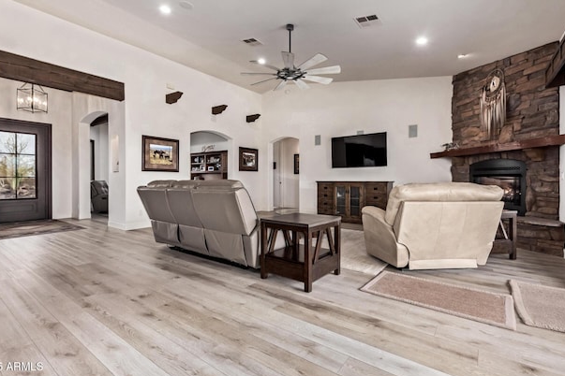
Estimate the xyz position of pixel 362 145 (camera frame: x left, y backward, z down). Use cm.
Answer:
(-187, -703, -100)

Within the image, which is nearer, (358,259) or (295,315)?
(295,315)

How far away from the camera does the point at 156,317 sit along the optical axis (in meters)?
2.13

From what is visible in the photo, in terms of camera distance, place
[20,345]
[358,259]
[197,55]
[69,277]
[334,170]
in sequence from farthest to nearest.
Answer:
[334,170] > [197,55] > [358,259] > [69,277] > [20,345]

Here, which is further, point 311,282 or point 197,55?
point 197,55

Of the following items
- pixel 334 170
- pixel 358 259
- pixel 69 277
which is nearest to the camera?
pixel 69 277

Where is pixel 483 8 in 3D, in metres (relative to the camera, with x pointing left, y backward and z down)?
(-2.49, -3.71, -2.22)

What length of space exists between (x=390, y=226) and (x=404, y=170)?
3.91 m

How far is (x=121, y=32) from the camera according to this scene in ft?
16.8

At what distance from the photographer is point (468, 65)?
564 cm

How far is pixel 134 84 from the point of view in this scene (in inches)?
229

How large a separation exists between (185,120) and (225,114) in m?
1.28

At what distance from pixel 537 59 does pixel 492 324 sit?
467 centimetres

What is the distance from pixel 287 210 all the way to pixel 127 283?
6621 mm

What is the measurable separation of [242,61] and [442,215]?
16.0ft

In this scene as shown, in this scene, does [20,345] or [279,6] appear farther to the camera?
[279,6]

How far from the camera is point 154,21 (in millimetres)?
4556

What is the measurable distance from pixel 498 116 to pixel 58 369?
6.44 meters

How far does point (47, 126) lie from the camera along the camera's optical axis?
7.18 m

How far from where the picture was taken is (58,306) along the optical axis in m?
2.30

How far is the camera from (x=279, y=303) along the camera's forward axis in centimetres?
239

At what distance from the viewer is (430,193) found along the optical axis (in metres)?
3.04

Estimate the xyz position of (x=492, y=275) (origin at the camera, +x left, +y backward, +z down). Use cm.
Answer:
(-218, -316, 91)
